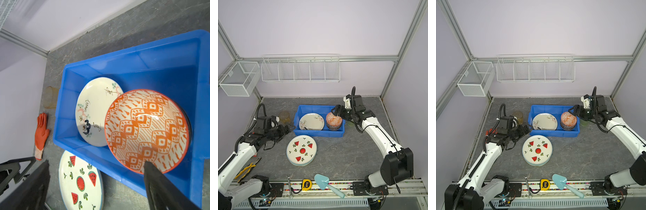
how far ahead along the gripper direction is the orange-white bowl near (146,131)
[mm] Leave out the unit.
107

hmm, the orange-white bowl near (146,131)... left of my hand or right?
right

